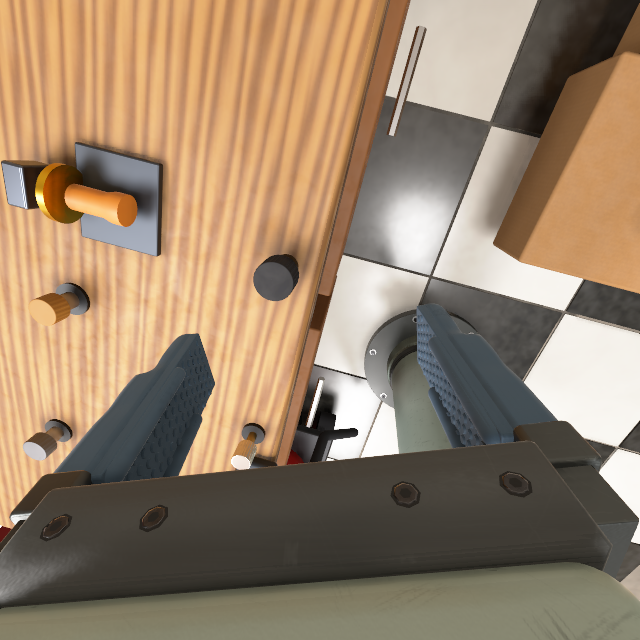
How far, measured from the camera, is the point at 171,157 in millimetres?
455

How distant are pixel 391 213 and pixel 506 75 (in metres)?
0.49

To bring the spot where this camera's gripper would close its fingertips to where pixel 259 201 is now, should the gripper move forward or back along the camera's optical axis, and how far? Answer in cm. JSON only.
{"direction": "forward", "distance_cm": 31.1}

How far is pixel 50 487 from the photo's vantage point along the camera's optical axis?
0.258ft

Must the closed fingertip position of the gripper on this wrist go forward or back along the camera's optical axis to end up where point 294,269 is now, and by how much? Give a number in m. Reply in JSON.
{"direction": "forward", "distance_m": 0.288}

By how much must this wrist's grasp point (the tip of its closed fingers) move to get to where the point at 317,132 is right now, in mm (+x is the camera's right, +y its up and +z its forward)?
(1, 244, 267)

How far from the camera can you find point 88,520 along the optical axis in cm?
6.0

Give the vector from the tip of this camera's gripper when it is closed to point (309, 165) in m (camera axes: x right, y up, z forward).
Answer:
(-0.009, 0.210, 0.284)

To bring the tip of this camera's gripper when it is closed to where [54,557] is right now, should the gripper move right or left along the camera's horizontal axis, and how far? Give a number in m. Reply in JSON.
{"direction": "left", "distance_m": 0.038}

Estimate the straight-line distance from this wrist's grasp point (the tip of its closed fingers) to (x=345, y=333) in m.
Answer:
1.24

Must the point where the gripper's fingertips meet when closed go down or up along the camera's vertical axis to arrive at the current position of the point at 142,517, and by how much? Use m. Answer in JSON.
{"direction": "down", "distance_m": 0.022}

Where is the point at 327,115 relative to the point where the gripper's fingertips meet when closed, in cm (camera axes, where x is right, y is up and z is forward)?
(1.3, 25.9, 25.8)

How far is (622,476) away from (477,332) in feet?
3.29

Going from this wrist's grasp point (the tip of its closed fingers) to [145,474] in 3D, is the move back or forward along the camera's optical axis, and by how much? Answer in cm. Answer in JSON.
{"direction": "back", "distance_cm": 5.3}

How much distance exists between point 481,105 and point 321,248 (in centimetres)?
89.9

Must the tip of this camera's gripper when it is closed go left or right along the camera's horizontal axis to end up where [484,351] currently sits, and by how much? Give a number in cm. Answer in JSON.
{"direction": "right", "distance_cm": 5.6}

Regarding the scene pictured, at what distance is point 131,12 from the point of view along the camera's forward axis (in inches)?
15.56

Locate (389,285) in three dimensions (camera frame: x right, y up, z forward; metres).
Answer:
(0.262, 0.130, 1.281)

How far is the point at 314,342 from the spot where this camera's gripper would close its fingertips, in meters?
0.60

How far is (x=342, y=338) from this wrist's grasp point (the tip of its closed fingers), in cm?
125.2
